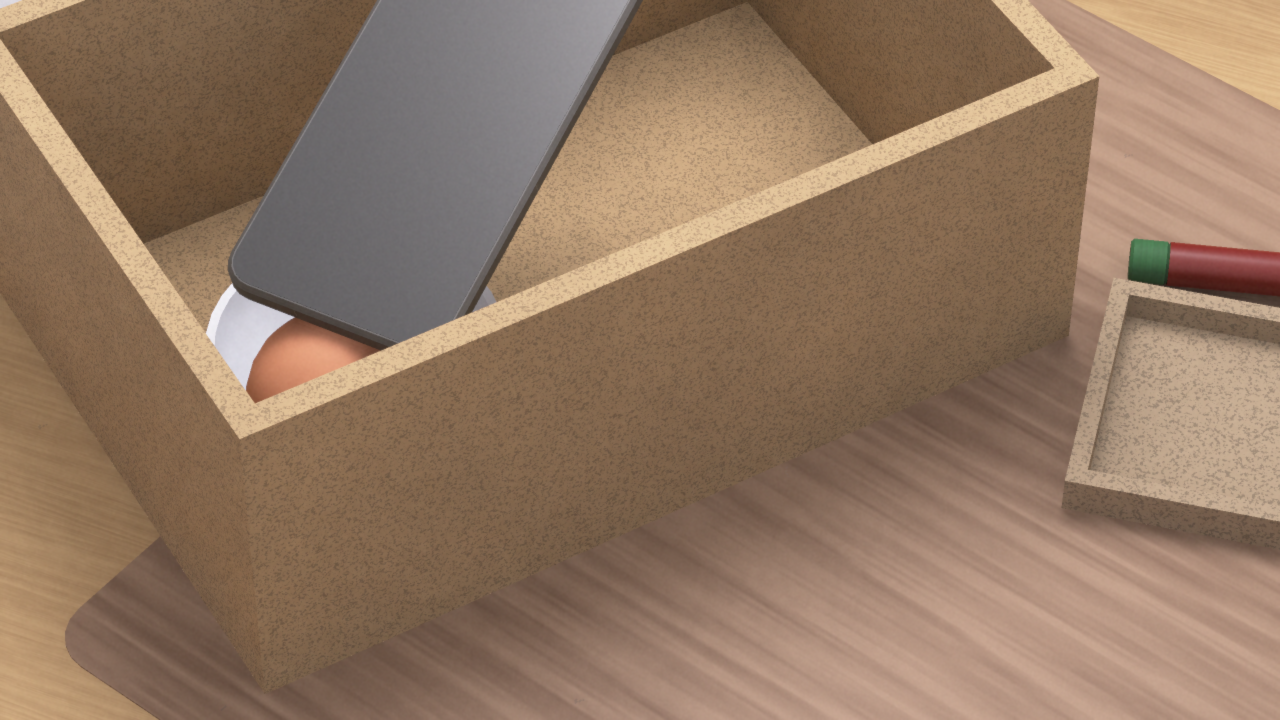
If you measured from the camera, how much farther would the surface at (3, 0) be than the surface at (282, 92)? about 116 centimetres
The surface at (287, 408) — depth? about 123 centimetres
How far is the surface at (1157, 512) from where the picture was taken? about 135 centimetres
